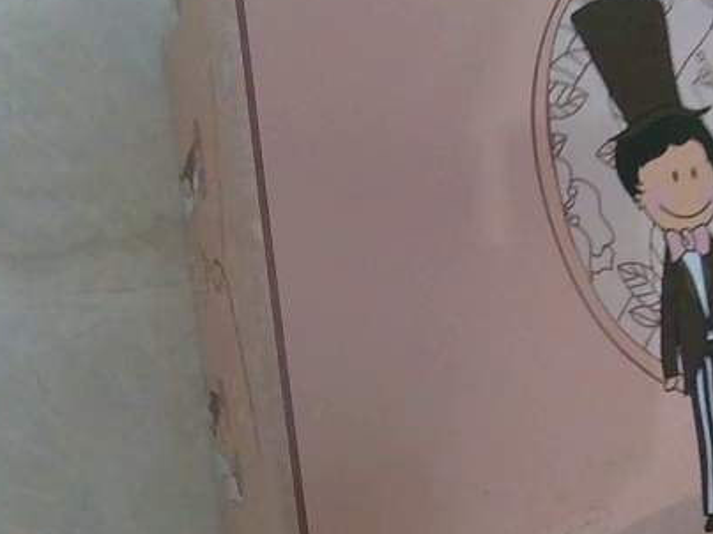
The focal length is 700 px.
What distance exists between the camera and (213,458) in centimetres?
19.2

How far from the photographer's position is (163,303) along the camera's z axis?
19.4 centimetres

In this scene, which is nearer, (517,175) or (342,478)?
(342,478)

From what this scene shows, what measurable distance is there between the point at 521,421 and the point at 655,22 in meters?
0.099

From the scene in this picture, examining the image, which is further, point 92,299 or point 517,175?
point 92,299

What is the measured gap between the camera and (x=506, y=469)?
12.9 centimetres

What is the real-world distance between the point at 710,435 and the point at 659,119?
0.238 feet

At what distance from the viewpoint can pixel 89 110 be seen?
19.6 cm

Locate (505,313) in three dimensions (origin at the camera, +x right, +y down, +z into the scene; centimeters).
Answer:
(2.9, 0.9, 13.4)

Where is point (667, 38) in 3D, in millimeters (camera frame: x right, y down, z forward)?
(73, -53, 161)

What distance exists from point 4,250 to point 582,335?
0.144 m

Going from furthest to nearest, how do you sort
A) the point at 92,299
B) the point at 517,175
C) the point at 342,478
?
1. the point at 92,299
2. the point at 517,175
3. the point at 342,478

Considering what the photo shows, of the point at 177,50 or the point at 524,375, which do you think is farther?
the point at 177,50

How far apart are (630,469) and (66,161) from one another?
16.0cm

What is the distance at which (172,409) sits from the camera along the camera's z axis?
7.51 inches

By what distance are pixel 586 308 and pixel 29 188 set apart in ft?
0.471

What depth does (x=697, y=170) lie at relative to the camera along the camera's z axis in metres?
0.159

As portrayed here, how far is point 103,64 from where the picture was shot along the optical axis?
199mm

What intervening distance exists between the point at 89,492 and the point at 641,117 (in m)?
0.164

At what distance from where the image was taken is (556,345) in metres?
0.137

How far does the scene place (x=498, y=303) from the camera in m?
0.134

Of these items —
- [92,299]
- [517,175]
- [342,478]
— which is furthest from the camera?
[92,299]

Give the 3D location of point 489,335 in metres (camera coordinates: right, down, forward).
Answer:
(0.026, 0.013, 0.132)
